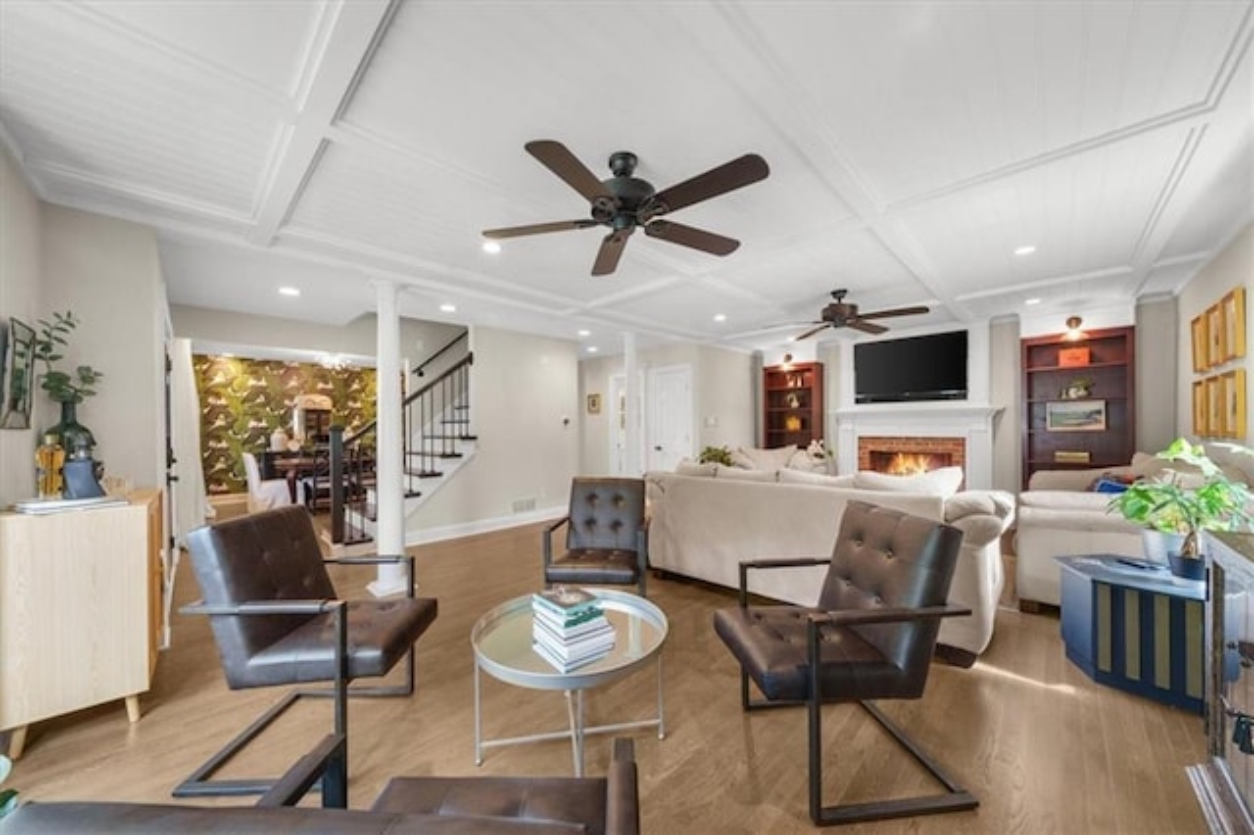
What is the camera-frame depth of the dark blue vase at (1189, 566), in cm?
214.5
